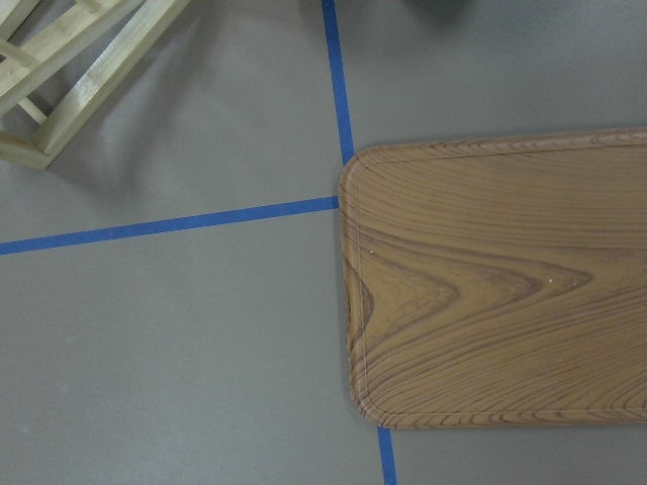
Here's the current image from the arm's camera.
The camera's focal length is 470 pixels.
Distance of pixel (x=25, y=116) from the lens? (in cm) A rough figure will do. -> Roughly 41 centimetres.
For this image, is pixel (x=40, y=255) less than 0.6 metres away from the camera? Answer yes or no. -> Yes
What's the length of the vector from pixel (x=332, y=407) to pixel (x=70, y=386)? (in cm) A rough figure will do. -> Straight line: 22 centimetres.
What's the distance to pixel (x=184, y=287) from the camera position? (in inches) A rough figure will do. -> About 15 inches from the camera.
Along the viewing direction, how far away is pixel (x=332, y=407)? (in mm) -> Roughly 376 millimetres from the viewpoint.
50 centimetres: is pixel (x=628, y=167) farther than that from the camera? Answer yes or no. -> No
